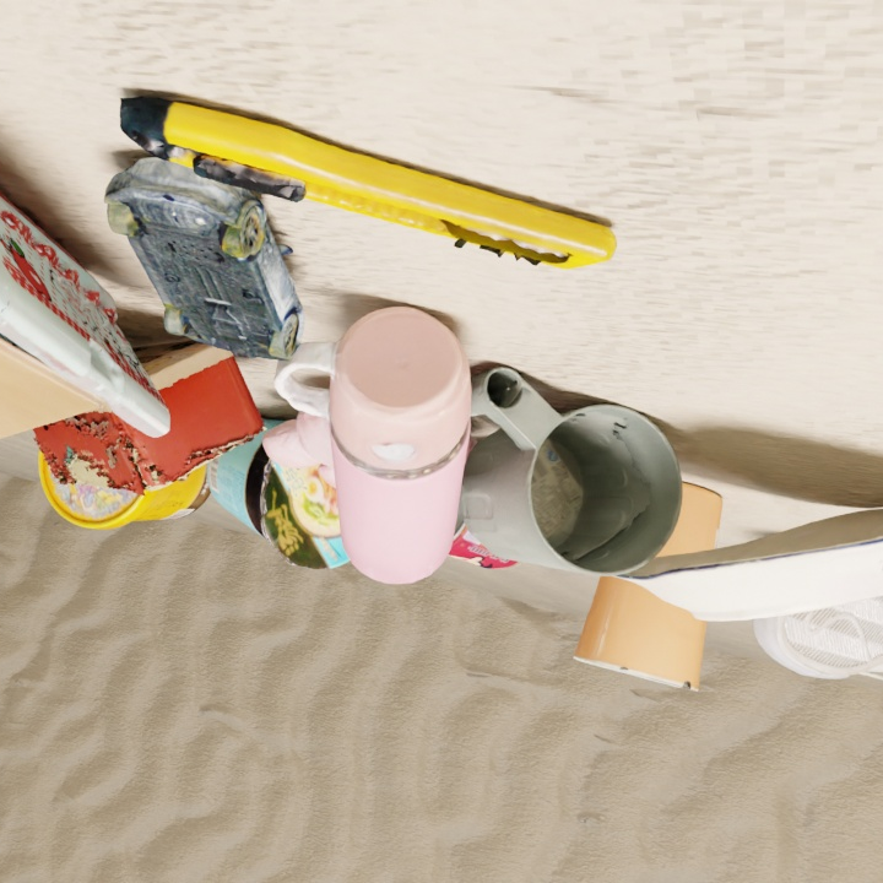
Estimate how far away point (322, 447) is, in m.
0.68
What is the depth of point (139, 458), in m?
0.64
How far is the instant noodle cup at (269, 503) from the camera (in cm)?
85.2
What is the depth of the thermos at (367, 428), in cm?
55.1
